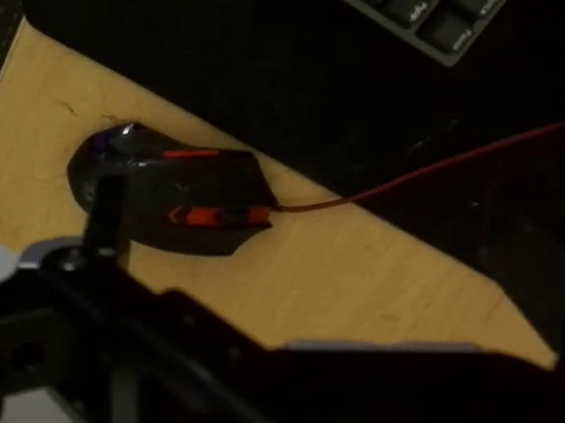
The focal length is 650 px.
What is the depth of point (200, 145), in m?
0.37
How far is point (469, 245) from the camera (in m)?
0.39
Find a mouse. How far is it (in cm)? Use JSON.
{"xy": [201, 201], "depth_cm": 35.4}
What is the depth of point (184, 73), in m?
0.36
